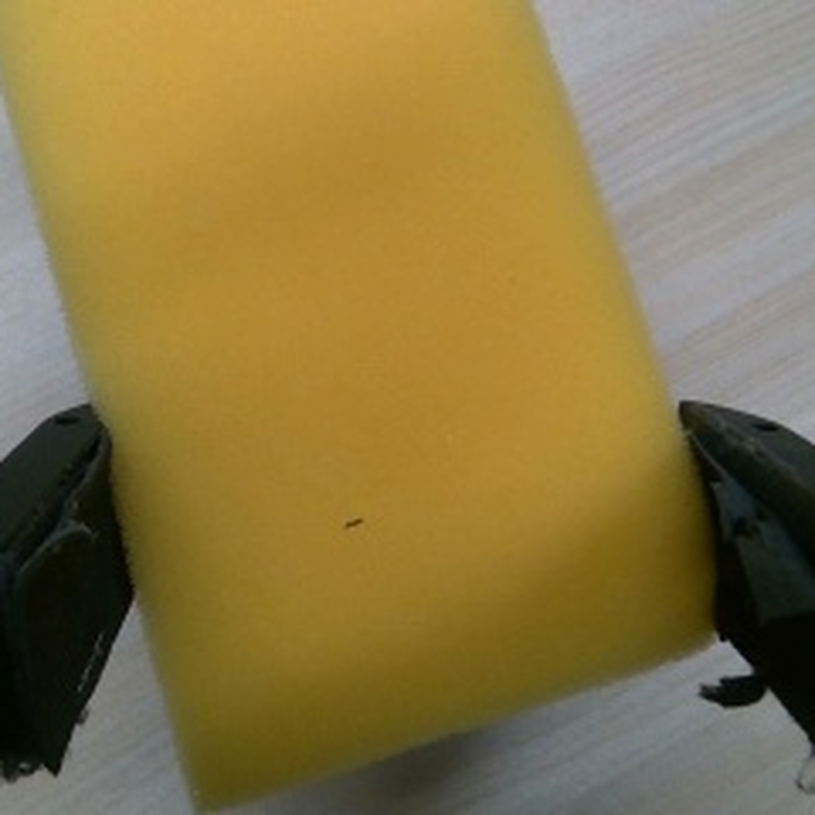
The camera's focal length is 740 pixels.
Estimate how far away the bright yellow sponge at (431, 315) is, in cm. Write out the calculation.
Physical size ≈ 6.8 cm
Opposite edges: (98, 404), (620, 266)
Size in pixels = √((620 − 98)² + (404 − 266)²) = 540 px
Distance = focal length × physical size / size in pixels = 740 × 6.8 / 540 = 9.3 cm
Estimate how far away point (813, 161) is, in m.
0.154
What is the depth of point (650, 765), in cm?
13.8
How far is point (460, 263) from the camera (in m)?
0.090
